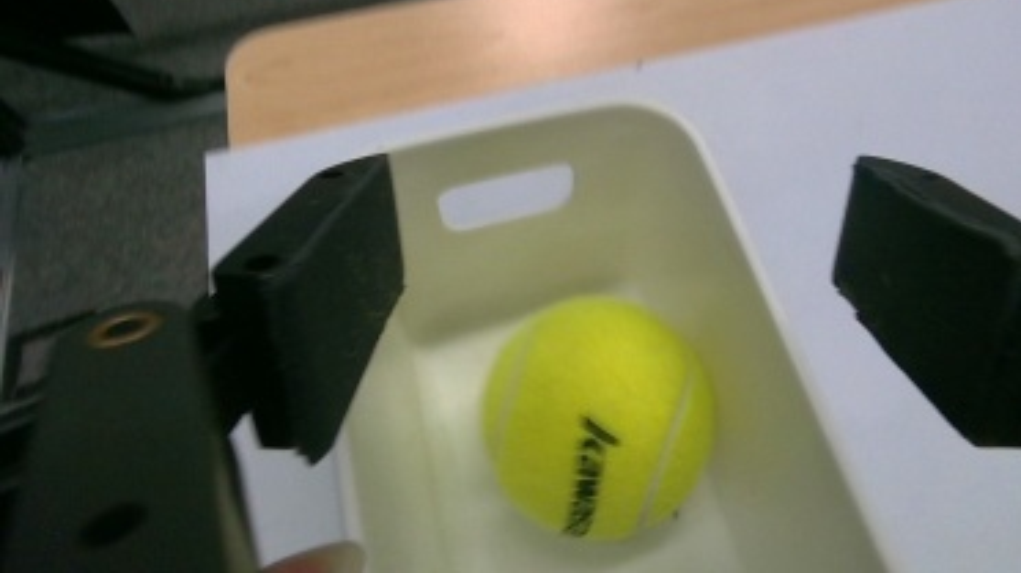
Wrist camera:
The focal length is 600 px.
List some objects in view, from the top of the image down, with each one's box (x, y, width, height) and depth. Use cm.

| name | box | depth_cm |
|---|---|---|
| white plastic bin | [343, 107, 541, 466] | 18.4 |
| yellow tennis ball | [483, 296, 231, 244] | 14.8 |

